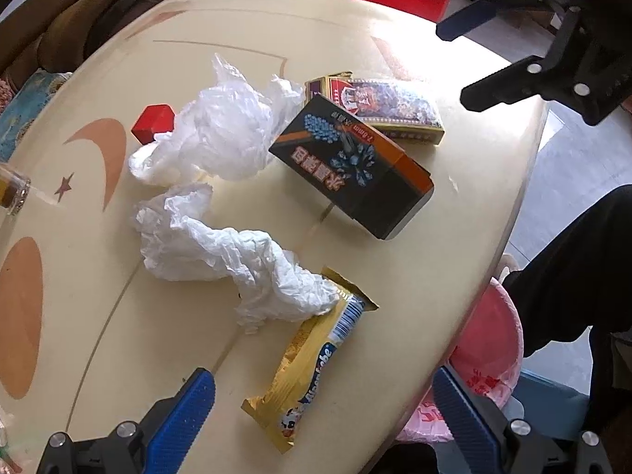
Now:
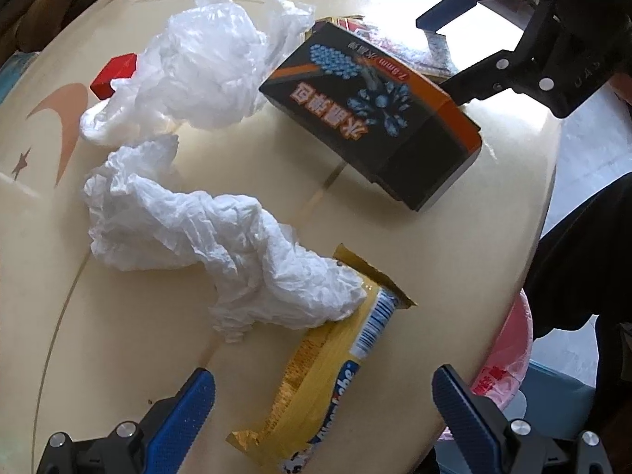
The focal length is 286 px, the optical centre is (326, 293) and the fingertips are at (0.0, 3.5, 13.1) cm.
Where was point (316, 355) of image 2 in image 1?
[306, 338]
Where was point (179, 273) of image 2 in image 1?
[214, 283]
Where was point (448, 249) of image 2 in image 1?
[411, 267]
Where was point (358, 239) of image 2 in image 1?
[341, 260]
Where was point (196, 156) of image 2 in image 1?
[224, 197]
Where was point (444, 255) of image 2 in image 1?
[407, 271]
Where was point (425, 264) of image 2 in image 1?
[391, 278]
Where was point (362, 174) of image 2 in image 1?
[344, 212]
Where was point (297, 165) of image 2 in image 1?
[300, 204]
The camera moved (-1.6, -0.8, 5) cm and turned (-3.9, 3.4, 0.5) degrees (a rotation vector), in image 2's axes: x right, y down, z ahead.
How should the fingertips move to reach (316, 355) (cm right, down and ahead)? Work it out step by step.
Match in image 1: (306, 338)
Lens distortion: small
With the camera's turn undone = (306, 338) rotated by (3.9, -3.4, -0.5) degrees = (289, 319)
Shift in y = 319 - 355 = -36 px
Pixels from centre = 319 - 293 = 26 px
Depth = (focal length * move down - pixels from centre * move ahead) / shift = (286 * (-0.8) - 26 * 5) / (-36) = (-228.8 - 130) / (-36) = -358.8 / (-36) = 10.0 cm
Right of the camera = (x - centre x) * depth / focal length = (316 - 326) * 10.0 / 286 = -0.3 cm
Down from the camera = (y - centre y) * depth / focal length = (355 - 293) * 10.0 / 286 = 2.2 cm
From the fingertips = (right, down, depth) - fingertips = (-0.3, 2.2, 10.0) - (0.0, 3.5, 13.1) = (-0.3, -1.3, -3.1) cm
Between the fingers? no
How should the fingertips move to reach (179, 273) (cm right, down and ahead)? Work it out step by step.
Match in image 1: (214, 283)
Lens distortion: too large to triangulate
Depth ≈ 12.4 cm
Right of the camera ≈ -7.1 cm
Down from the camera ≈ -0.9 cm
From the fingertips = (right, down, depth) - fingertips = (-7.1, -0.9, 12.4) - (0.0, 3.5, 13.1) = (-7.1, -4.4, -0.7) cm
Between the fingers? no
